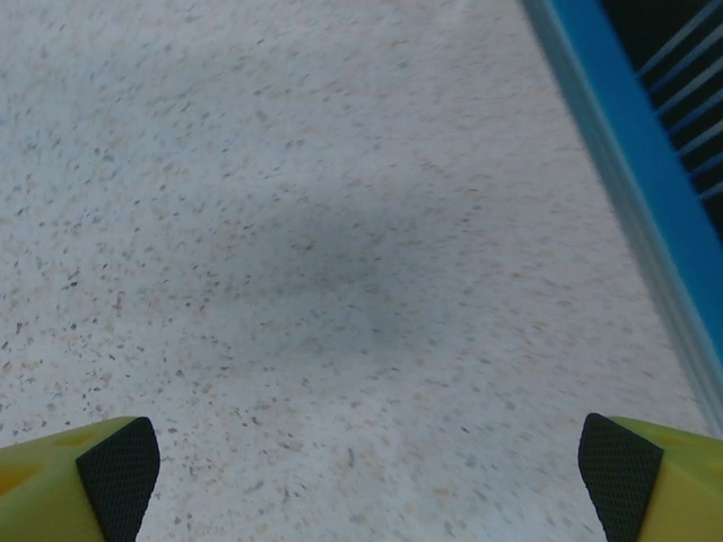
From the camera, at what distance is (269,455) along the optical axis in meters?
0.197

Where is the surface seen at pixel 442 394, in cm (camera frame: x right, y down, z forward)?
(4.0, 6.0, 22.2)

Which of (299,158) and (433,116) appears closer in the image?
(299,158)

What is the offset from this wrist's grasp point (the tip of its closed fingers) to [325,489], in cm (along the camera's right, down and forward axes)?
(-1.8, 6.1, 10.4)

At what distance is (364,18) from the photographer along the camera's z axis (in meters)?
0.298

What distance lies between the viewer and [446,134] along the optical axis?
0.915 ft

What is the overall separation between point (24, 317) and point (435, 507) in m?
0.205

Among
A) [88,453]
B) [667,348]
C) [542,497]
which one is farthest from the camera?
[667,348]

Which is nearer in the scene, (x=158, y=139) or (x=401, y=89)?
(x=158, y=139)

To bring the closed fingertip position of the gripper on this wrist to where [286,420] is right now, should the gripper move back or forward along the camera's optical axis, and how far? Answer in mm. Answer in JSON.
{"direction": "forward", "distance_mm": 110}

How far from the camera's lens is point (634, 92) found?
1.114ft

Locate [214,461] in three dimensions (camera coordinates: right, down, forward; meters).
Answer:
(-0.065, 0.081, 0.192)

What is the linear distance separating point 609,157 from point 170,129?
0.283 meters

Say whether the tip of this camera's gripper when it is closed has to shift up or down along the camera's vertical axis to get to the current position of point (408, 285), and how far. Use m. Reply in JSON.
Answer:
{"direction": "up", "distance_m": 0.029}

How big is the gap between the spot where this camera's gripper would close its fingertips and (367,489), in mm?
124

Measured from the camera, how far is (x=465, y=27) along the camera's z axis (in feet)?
1.038

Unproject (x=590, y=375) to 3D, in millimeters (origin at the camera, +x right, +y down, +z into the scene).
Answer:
(126, 55, 243)

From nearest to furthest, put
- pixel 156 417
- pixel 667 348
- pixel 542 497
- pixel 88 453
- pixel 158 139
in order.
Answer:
pixel 88 453 < pixel 156 417 < pixel 542 497 < pixel 158 139 < pixel 667 348

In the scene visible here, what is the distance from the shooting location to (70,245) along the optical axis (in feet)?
0.687

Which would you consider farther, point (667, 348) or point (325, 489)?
point (667, 348)

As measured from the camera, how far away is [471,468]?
0.213 meters

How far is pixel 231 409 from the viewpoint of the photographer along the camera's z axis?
20.0 cm

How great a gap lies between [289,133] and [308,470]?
0.180 meters

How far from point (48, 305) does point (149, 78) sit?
0.137 m

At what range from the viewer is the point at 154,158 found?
233mm

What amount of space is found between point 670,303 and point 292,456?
0.244m

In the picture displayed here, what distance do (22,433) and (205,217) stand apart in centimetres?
12.2
